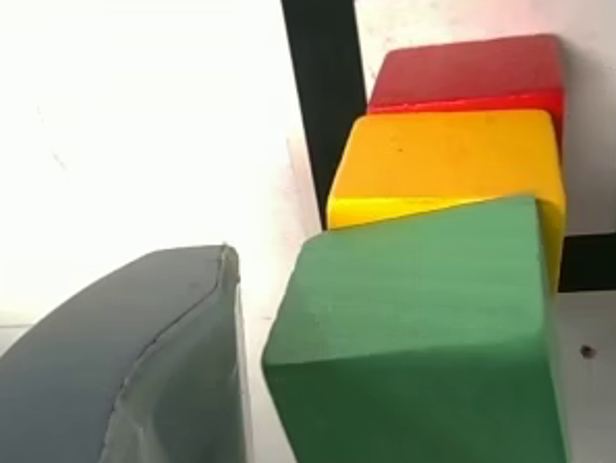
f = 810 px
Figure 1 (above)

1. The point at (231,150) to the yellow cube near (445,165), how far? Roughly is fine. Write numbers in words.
Four inches.
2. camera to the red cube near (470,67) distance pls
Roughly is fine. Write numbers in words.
Eight inches.
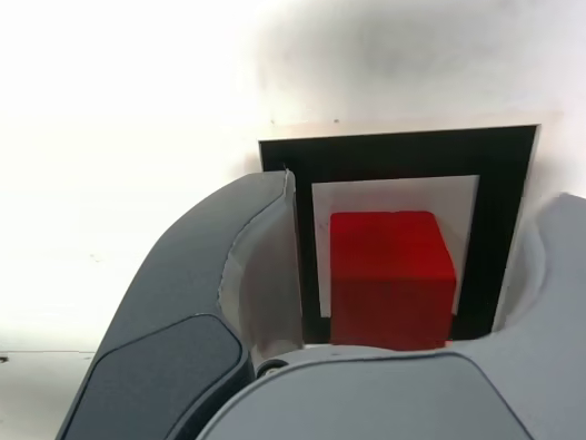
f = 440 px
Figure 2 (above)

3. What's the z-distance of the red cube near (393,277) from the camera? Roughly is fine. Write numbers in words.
Six inches.
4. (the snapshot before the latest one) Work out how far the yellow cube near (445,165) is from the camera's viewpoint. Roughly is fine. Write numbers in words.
Six inches.
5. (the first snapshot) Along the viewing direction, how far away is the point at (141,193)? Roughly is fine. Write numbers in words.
Ten inches.
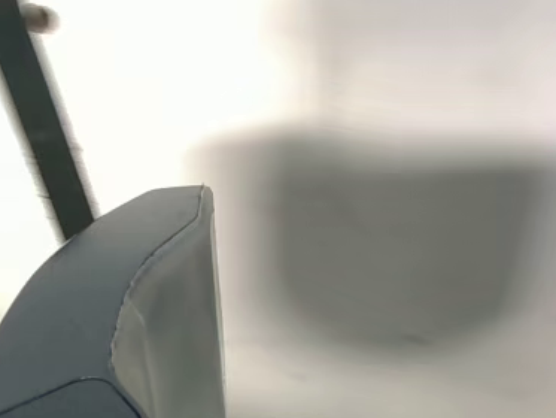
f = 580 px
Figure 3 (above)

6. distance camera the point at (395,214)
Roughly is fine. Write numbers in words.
Eight inches.
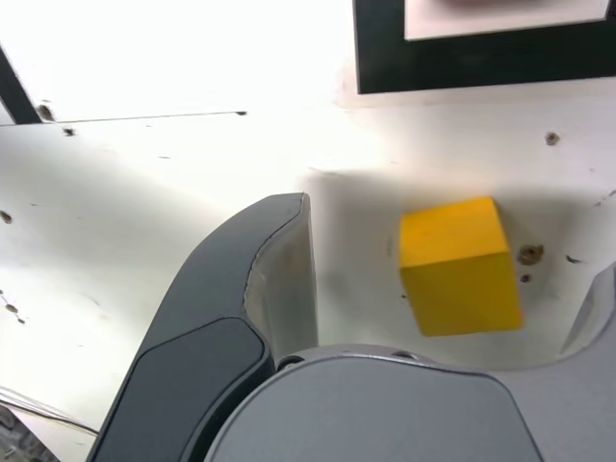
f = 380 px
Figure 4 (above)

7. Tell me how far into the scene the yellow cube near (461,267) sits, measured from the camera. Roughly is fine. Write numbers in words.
Five inches.
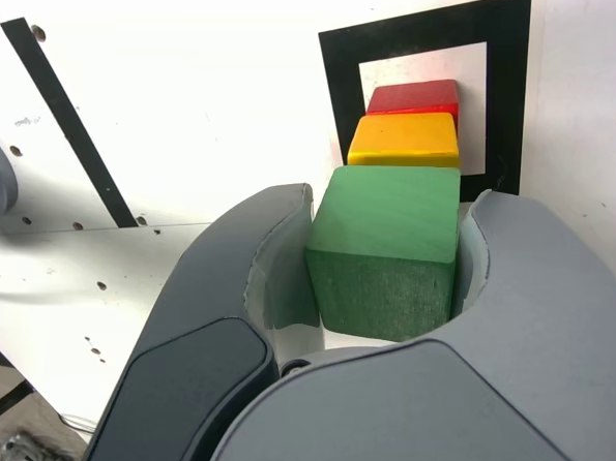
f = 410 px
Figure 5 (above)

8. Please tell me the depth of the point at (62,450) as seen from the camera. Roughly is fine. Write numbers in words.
One hundred twelve inches.
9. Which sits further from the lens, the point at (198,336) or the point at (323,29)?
The point at (323,29).
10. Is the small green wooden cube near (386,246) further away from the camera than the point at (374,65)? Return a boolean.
False
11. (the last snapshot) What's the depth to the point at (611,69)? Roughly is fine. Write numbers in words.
Seven inches.
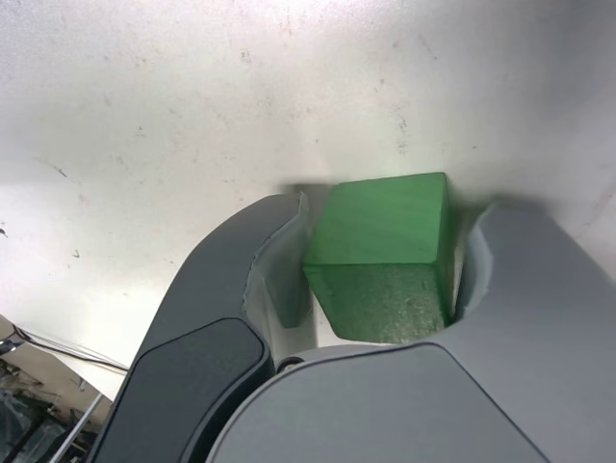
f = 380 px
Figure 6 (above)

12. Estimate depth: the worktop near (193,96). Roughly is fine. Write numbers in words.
Five inches.
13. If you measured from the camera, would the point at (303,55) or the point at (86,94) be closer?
The point at (303,55).
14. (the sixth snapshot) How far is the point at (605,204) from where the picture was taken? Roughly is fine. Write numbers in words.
Four inches.
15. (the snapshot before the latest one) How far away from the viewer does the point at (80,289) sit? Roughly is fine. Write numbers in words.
Fifteen inches.
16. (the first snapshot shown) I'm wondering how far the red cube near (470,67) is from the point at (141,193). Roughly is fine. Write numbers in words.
Four inches.
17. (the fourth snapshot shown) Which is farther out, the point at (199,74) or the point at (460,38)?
The point at (199,74).
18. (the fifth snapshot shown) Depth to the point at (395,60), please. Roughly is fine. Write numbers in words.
Eight inches.
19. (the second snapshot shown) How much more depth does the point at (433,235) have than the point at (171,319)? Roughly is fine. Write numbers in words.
Three inches.
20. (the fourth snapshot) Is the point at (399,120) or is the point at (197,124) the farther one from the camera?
The point at (197,124).
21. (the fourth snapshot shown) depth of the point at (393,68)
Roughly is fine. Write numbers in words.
Six inches.
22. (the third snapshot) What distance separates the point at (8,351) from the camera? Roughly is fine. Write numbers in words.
Three inches.
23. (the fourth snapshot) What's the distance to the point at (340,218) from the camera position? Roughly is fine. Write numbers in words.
Seven inches.
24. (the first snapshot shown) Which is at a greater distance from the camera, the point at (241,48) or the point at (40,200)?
The point at (40,200).
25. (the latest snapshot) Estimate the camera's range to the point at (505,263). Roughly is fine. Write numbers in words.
Three inches.
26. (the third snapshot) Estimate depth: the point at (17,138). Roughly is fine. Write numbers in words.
Eight inches.
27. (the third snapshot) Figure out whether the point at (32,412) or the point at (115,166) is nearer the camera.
The point at (32,412).
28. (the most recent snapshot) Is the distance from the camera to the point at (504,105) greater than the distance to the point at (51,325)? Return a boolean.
False
